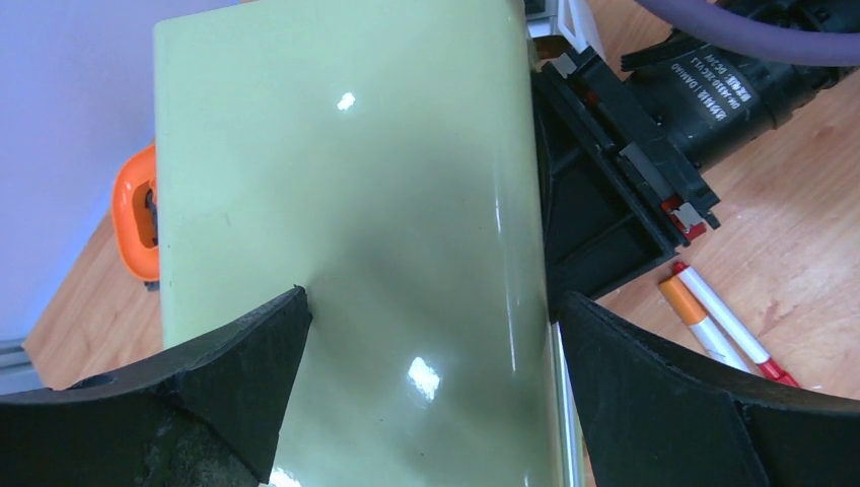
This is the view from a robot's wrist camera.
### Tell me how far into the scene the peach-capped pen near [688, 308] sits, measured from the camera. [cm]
26.9 cm.

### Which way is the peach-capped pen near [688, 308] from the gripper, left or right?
Right.

